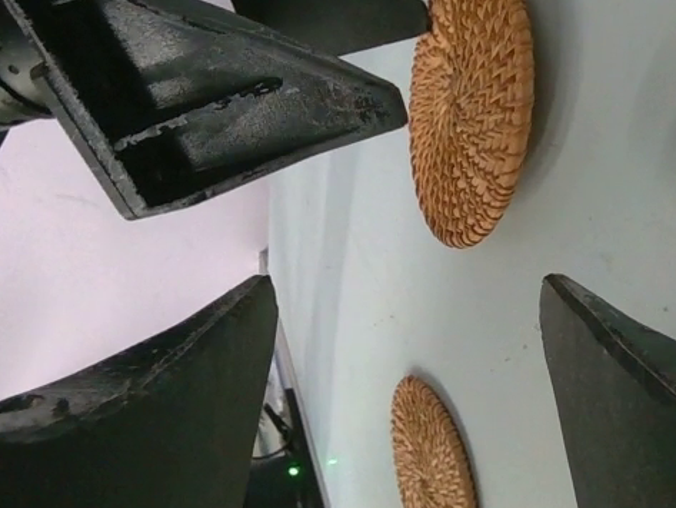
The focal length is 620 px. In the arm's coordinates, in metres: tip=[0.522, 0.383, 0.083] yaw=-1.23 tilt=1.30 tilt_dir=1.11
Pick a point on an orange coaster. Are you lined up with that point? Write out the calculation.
Orange coaster: pixel (470, 76)
Spot straight below the gripper: (604, 264)
Offset right in the image: about -0.056 m
Offset up in the image: about 0.056 m
Image right, in the arm's axes = (cos(yaw), sin(yaw)) = (cos(-1.23), sin(-1.23)) = (0.334, -0.942)
Image up, in the arm's axes = (-sin(yaw), cos(yaw)) = (0.942, 0.334)
Move = offset right * image right + offset up * image up = -0.056 * (0.334, -0.942) + 0.056 * (0.942, 0.334) = (0.034, 0.071) m
Target = tip + move = (0.522, 0.383) + (0.034, 0.071) = (0.556, 0.454) m
Distance to move = sqrt(0.034^2 + 0.071^2) = 0.079 m
Lined up (within 0.02 m)? 0.079 >= 0.02, so no
